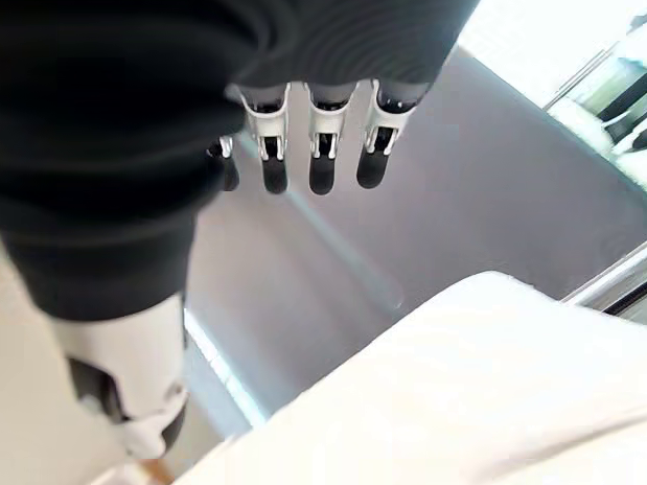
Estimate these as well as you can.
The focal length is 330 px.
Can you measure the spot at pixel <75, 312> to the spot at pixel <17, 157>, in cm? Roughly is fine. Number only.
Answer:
7
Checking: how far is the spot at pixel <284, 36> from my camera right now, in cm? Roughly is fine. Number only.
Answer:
7
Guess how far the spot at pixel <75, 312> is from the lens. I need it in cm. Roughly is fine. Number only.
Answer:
12
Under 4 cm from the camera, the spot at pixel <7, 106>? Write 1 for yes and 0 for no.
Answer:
0
